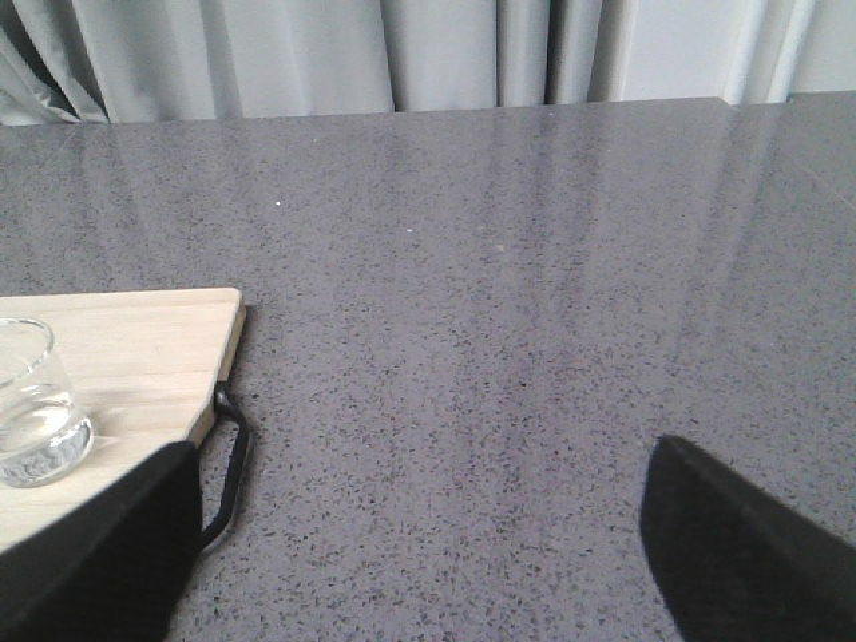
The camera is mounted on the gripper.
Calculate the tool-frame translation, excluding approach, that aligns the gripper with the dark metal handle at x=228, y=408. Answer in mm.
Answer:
Left by 104 mm / down by 98 mm
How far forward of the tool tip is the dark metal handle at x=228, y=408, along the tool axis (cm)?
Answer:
20.2 cm
